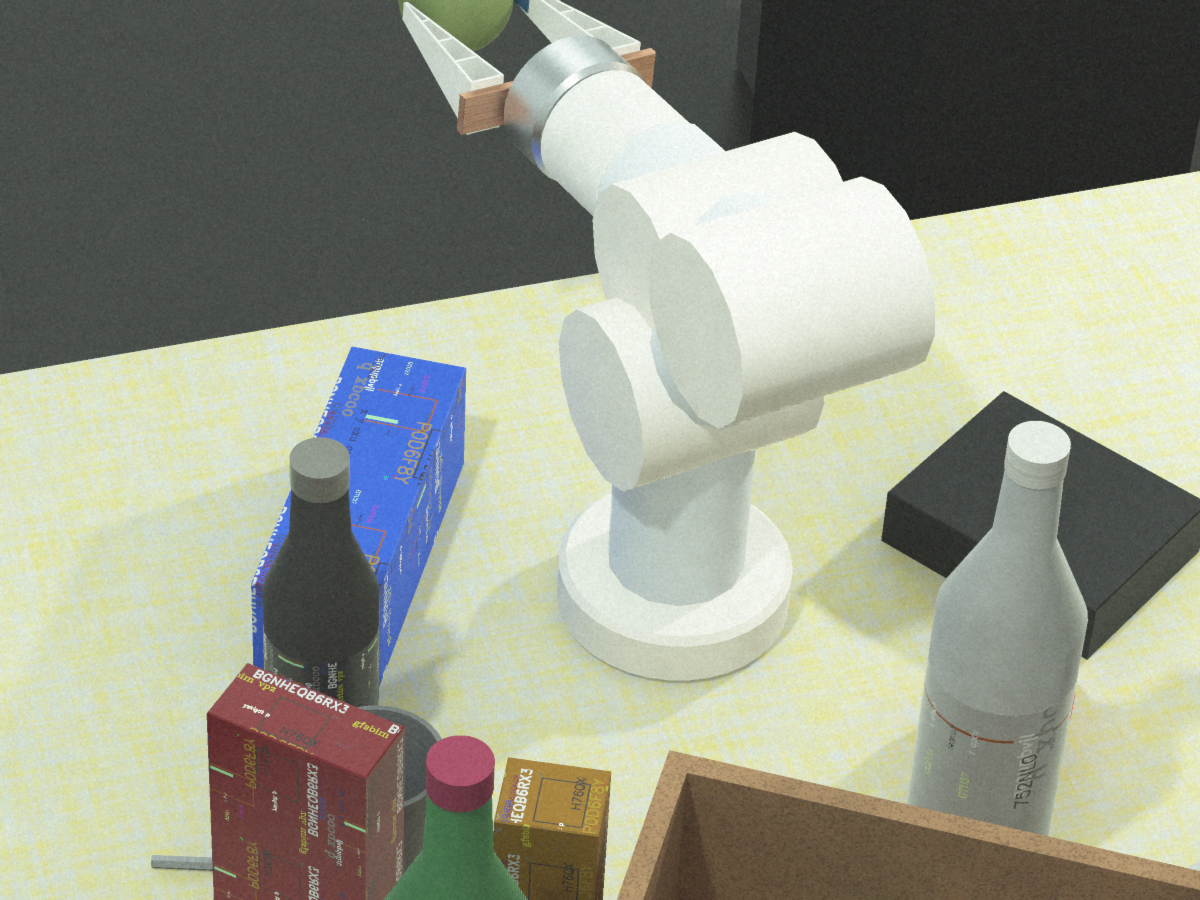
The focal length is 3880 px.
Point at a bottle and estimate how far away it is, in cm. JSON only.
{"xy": [1005, 654], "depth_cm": 190.9}
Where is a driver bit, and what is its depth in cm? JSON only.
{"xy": [181, 862], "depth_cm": 203.0}
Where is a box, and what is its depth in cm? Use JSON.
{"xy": [1100, 516], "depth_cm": 220.2}
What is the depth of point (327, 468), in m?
1.927
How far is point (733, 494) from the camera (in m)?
2.100
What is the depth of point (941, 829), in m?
1.851
